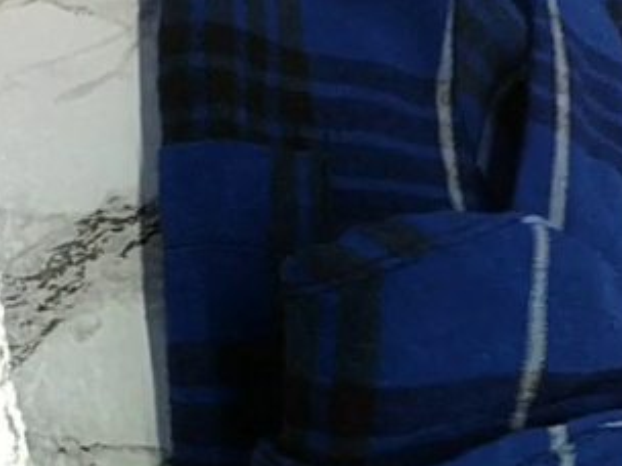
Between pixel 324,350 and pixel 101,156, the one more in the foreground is pixel 324,350.
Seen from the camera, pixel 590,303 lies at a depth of 11.7 cm.
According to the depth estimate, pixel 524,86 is 15.7 cm from the camera.
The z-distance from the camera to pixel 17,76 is 12.2 cm.
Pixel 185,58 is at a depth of 12.7 cm.
